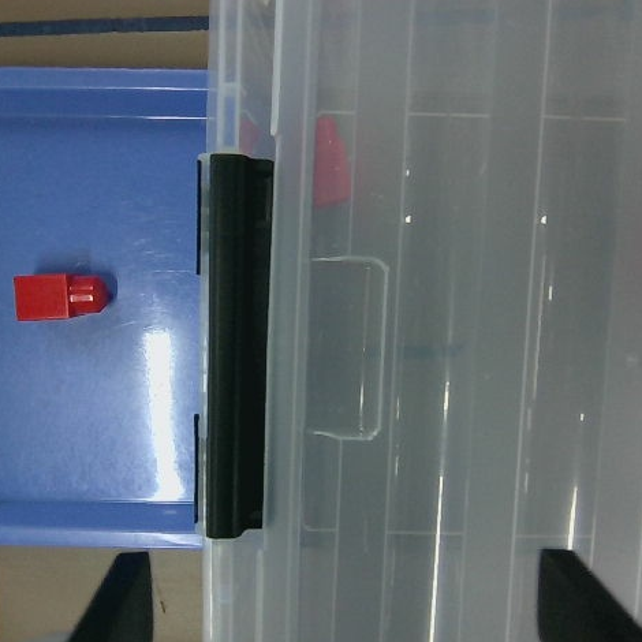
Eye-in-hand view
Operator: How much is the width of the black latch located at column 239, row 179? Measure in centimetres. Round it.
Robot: 3 centimetres
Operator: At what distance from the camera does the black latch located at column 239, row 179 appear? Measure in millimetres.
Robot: 288 millimetres
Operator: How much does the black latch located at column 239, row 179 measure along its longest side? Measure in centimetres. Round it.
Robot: 18 centimetres
